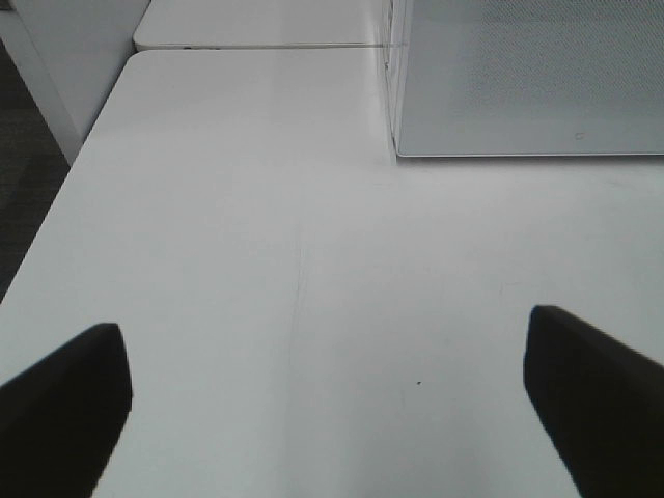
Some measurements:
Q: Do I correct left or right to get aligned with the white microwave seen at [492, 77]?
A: right
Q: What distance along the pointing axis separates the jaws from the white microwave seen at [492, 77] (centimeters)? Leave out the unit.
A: 37.8
